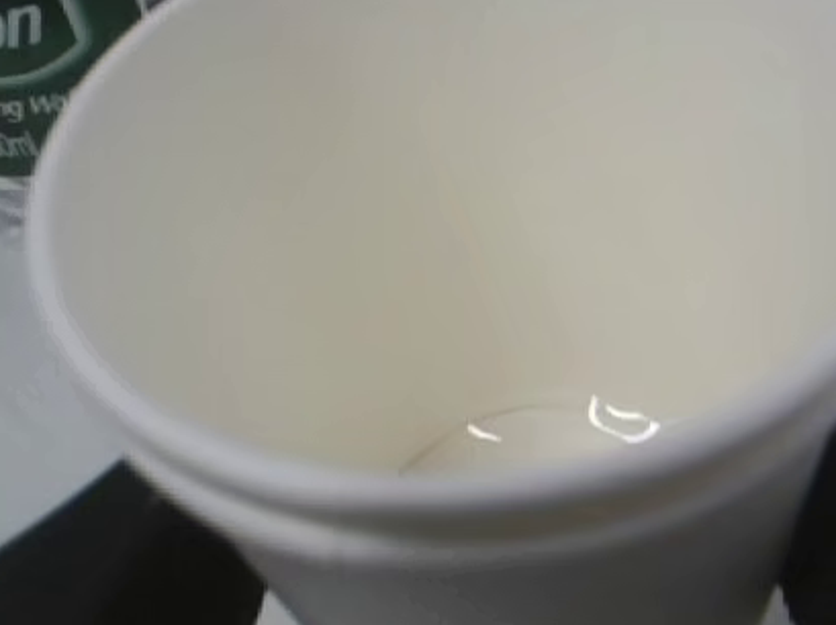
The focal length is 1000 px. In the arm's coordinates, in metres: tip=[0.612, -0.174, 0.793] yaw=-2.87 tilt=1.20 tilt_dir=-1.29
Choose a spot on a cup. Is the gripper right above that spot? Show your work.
Cup: at (491, 172)
Going straight down, the gripper lands at: (527, 556)
Offset right in the image ≈ -0.003 m
Offset up in the image ≈ 0.022 m
Image right, in the arm's axes = (cos(yaw), sin(yaw)) = (cos(-2.87), sin(-2.87)) = (-0.963, -0.268)
Image up, in the arm's axes = (-sin(yaw), cos(yaw)) = (0.268, -0.963)
Move = offset right · image right + offset up · image up = -0.003 · (-0.963, -0.268) + 0.022 · (0.268, -0.963) = (0.009, -0.020) m
Target = tip + move = (0.612, -0.174) + (0.009, -0.020) = (0.621, -0.194) m
Length of the move = √(0.009² + (-0.020)²) = 0.022 m
Lined up (within 0.02 m)? 0.022 ≥ 0.02, so no
